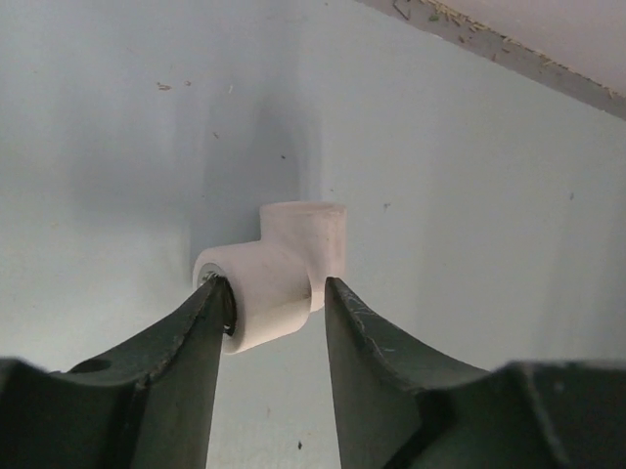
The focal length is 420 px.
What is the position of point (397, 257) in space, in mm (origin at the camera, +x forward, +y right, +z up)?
(224, 44, -12)

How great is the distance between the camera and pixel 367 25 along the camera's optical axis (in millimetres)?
189

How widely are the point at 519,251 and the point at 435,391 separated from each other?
0.836 ft

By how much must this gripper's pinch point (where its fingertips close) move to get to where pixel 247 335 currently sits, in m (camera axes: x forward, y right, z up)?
(-0.011, -0.008, -0.015)

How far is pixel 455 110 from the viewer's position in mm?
231

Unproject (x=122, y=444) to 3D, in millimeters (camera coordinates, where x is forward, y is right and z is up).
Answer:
(67, -31, -35)

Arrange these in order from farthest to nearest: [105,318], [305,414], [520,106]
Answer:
[520,106]
[305,414]
[105,318]

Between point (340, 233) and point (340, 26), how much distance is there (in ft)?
0.295

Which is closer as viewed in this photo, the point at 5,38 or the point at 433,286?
the point at 5,38

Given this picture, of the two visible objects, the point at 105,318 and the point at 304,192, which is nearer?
the point at 105,318

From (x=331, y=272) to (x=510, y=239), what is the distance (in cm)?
16.7

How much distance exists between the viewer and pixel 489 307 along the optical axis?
0.917 feet

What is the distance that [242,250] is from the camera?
14.7cm

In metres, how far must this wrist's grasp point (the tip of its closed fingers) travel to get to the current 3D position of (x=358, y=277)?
0.072

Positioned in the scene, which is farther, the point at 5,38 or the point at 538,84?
the point at 538,84

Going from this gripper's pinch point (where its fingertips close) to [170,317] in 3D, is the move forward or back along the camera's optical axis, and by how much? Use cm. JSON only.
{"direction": "back", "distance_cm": 4.1}

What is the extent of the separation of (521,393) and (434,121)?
19.9cm

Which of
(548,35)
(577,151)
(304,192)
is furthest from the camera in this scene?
(577,151)

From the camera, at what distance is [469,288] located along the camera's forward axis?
0.867 feet

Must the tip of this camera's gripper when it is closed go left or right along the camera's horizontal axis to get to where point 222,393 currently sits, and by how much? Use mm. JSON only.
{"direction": "left", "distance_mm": 25}

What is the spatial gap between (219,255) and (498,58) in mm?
200

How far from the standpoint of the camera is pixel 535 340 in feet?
1.049

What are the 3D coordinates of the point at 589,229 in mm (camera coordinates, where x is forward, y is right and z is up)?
(338, 211, 4)

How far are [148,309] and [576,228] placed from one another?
31.1cm

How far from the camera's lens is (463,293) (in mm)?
261

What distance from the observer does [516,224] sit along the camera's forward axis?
0.281 meters

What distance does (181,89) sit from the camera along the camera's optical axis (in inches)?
5.83
